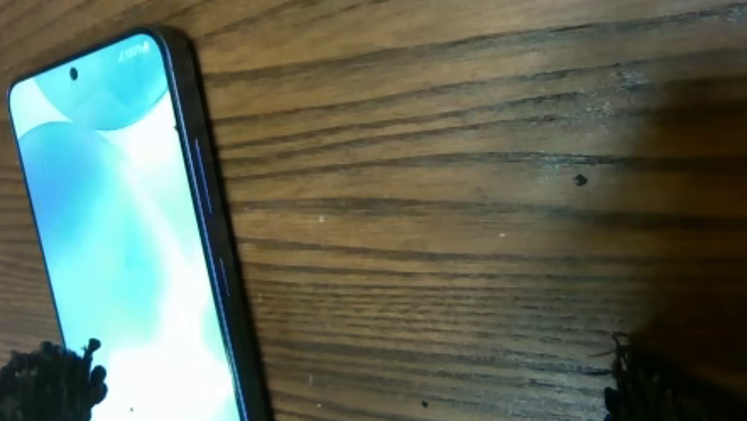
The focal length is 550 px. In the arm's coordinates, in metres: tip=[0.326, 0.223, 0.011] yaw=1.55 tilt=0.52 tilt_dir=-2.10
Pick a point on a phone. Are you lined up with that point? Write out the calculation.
Phone: at (117, 154)
Going straight down, the gripper lands at: (416, 317)
Offset right in the picture ≈ -0.084 m
Offset up in the picture ≈ 0.030 m
Picture right, in the arm's axes = (cos(yaw), sin(yaw)) = (cos(1.55), sin(1.55)) = (0.021, 1.000)
Picture up, in the arm's axes = (-sin(yaw), cos(yaw)) = (-1.000, 0.021)
Move = offset right × picture right + offset up × picture up = -0.084 × (0.021, 1.000) + 0.030 × (-1.000, 0.021) = (-0.032, -0.083) m
Target = tip + move = (0.326, 0.223) + (-0.032, -0.083) = (0.294, 0.140) m
Length of the move = √((-0.032)² + (-0.083)²) = 0.089 m
Lined up (within 0.02 m)? 0.089 ≥ 0.02, so no
